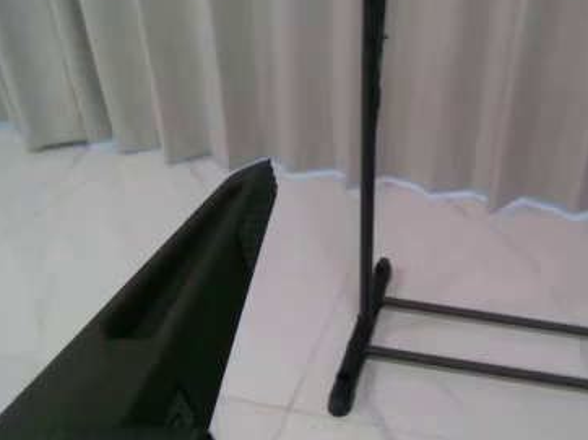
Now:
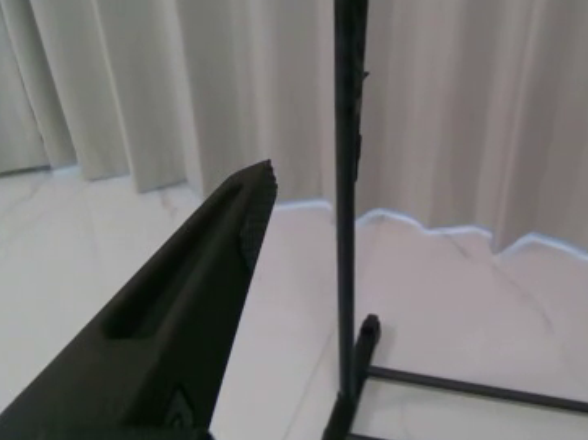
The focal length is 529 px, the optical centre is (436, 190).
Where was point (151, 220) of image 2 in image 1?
[183, 186]
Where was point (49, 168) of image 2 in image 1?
[87, 142]
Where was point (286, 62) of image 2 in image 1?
[304, 44]
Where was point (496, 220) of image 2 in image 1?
[490, 186]
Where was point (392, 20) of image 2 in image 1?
[398, 5]
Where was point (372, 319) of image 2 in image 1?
[385, 261]
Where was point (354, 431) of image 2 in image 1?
[373, 343]
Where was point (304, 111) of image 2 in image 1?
[319, 88]
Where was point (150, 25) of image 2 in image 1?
[184, 11]
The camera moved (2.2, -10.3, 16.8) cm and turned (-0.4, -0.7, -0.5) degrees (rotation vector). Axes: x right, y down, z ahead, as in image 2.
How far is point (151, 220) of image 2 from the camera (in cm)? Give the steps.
In image 1: (183, 186)
Lens distortion: small
Without the rotation = (183, 186) rotated by (0.4, 0.7, 0.5) degrees = (191, 180)
Parallax in x = 191 - 151 = 40 px
Pixels from centre = 191 - 436 = -245 px
Depth = (focal length × move right - pixels from centre × move ahead) / parallax = (529 × 2.2 - (-245) × 16.8) / 40 = (1163.8 - (-4116)) / 40 = 5279.8 / 40 = 132.0 cm
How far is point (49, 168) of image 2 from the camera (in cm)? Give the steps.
In image 1: (87, 142)
Lens distortion: too large to triangulate
Depth ≈ 144.7 cm
